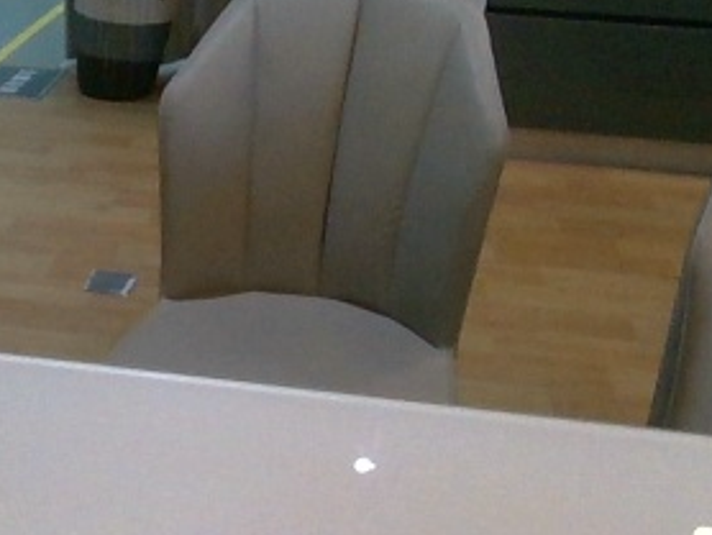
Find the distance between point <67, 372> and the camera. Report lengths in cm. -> Roughly 79.7 cm
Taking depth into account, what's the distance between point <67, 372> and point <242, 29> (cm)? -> Roughly 52.3 cm
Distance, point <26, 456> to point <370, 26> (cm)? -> Roughly 67.1 cm
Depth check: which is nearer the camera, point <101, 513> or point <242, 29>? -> Point <101, 513>
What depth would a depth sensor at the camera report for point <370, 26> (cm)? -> Roughly 117.3 cm
